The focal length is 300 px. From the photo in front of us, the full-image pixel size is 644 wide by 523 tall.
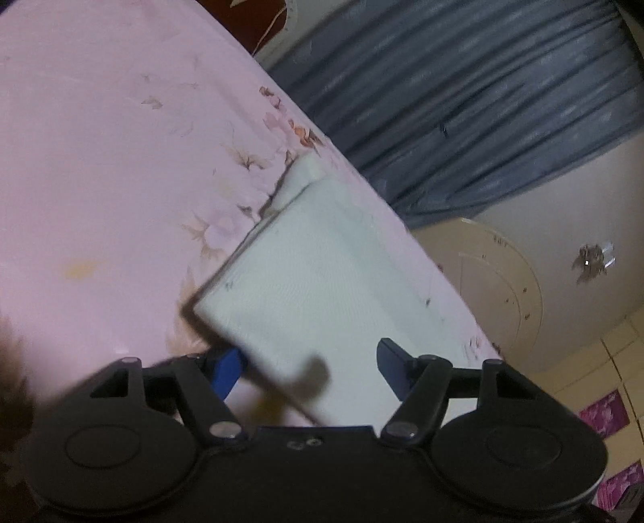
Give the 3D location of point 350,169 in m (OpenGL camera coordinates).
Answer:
(0.060, 0.172, -0.475)

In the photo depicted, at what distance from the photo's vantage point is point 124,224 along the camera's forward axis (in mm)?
123

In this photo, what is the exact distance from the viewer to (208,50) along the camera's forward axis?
28.3cm

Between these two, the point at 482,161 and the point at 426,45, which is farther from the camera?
the point at 482,161

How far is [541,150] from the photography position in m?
1.246

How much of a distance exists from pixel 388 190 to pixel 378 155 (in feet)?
0.725

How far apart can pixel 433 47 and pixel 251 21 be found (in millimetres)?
953

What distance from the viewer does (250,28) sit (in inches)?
45.59

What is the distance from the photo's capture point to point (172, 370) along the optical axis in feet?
0.287

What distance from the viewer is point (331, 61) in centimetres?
122.4

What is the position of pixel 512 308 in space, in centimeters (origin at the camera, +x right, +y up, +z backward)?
(147.1, -26.3, -184.7)

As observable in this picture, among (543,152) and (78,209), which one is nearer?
(78,209)

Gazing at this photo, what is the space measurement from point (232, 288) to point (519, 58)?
1798 mm

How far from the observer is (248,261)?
15.9 centimetres

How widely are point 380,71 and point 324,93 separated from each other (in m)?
0.316

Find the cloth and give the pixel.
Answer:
[314,282]

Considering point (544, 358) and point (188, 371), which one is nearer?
point (188, 371)

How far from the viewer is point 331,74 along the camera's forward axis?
4.147ft
